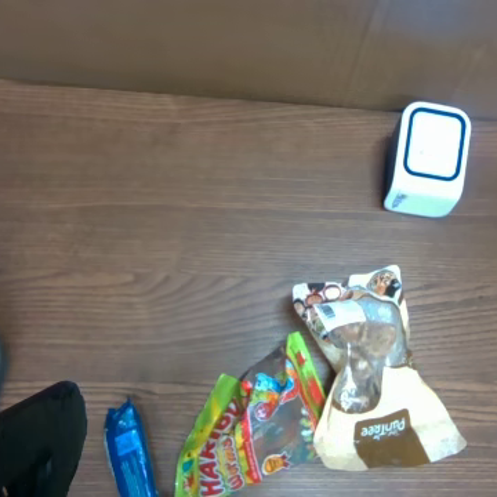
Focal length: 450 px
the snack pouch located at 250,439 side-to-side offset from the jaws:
Left by 0.065 m.
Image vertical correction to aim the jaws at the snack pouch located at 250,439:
Down.
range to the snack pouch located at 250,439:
0.442 m.
